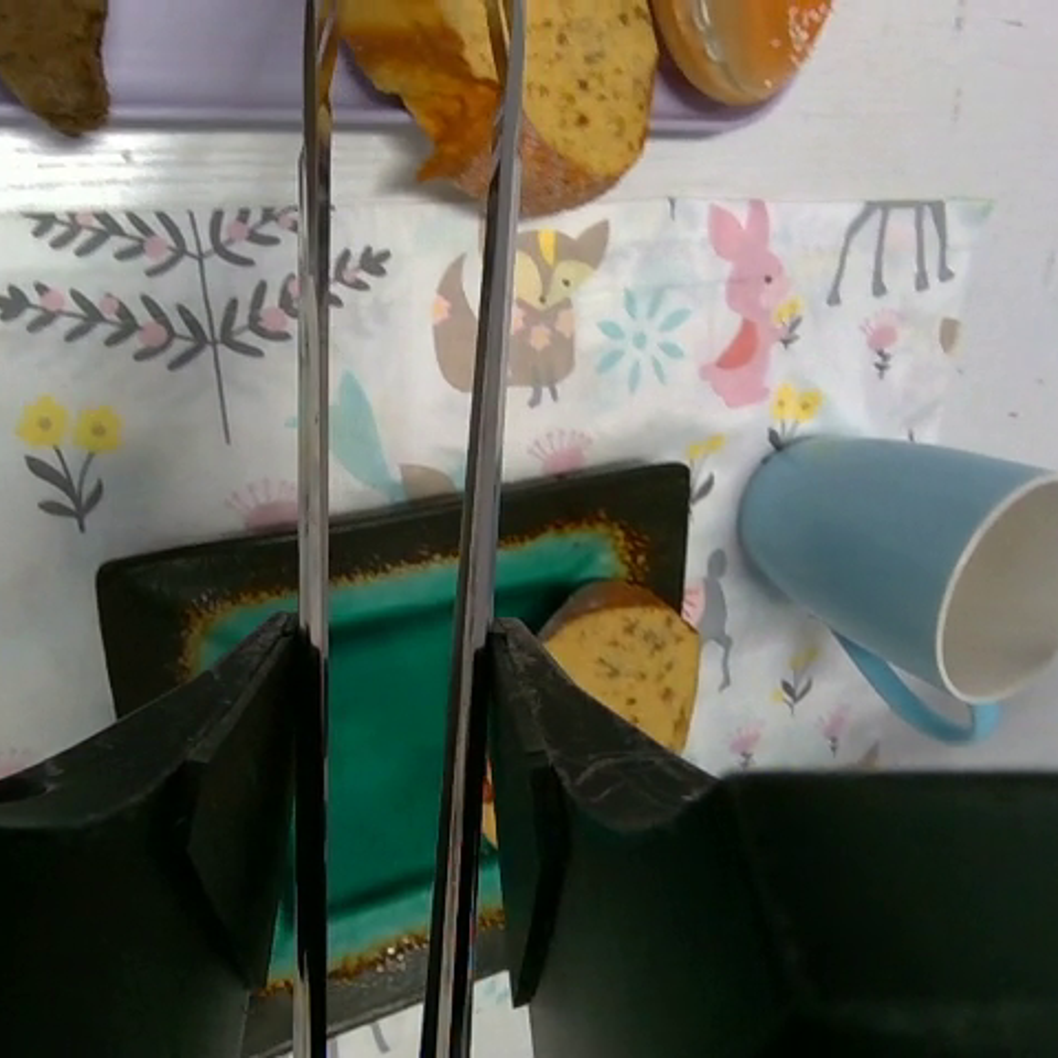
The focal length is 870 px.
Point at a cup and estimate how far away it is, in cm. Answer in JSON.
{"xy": [944, 560], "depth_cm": 27.3}
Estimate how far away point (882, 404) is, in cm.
37.7
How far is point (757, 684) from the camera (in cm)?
40.2
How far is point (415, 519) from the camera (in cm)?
27.6
